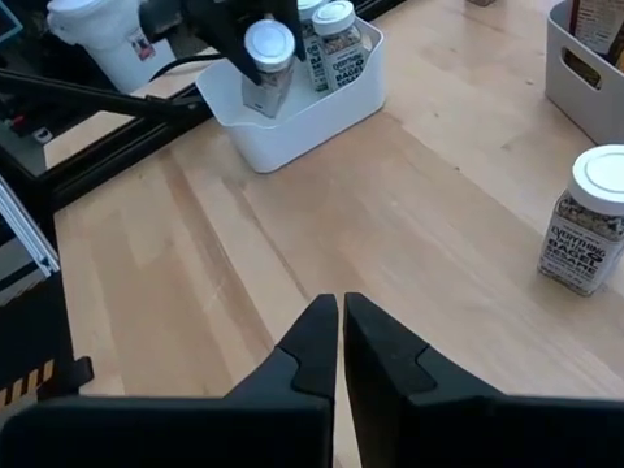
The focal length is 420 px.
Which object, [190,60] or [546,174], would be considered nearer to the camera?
[546,174]

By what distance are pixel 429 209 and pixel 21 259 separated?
2.009 metres

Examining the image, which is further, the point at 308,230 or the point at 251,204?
the point at 251,204

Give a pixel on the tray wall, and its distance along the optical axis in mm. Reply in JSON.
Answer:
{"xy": [295, 130], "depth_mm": 453}

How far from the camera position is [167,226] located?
0.482m

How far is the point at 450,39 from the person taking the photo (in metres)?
0.536

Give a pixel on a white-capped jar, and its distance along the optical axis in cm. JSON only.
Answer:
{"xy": [271, 56], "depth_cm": 37.3}

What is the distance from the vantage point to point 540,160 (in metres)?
0.394

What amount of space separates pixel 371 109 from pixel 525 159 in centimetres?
17.4

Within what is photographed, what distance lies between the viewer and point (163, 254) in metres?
0.459

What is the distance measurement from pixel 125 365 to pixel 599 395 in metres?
0.380

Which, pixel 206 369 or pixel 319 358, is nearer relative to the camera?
pixel 319 358

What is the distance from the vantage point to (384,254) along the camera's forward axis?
0.382 meters

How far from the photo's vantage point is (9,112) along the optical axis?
7.469 feet

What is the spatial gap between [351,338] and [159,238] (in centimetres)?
42.8

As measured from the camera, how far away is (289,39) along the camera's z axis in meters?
0.379

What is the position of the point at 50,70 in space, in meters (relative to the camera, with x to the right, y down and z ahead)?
(-1.443, -0.898, 2.246)

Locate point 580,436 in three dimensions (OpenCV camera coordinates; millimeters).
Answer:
(23, 17, 36)

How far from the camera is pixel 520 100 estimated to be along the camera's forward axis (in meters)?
0.443
